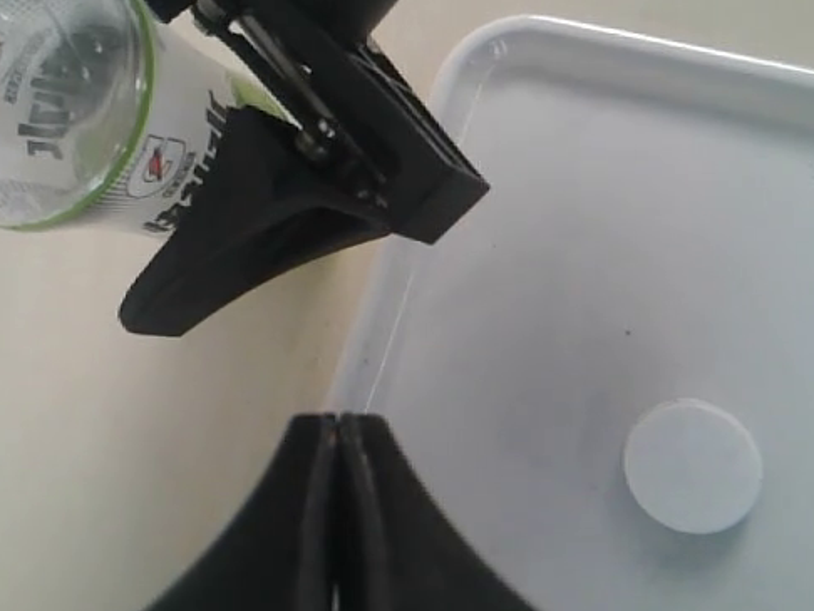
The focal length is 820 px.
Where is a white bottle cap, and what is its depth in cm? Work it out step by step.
Position in the image: (692, 467)
Endpoints: (663, 525), (721, 410)
Size in pixels = √((721 − 663)² + (525 − 410)²) = 129 px
True size ≈ 4.1 cm
Distance from the camera = focal length × true size ÷ size in pixels = 820 × 4.1 ÷ 129 = 26.1 cm
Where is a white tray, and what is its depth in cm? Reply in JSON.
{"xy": [558, 228], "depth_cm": 29.0}
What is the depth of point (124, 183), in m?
0.164
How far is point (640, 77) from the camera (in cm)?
28.5
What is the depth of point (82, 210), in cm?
16.2
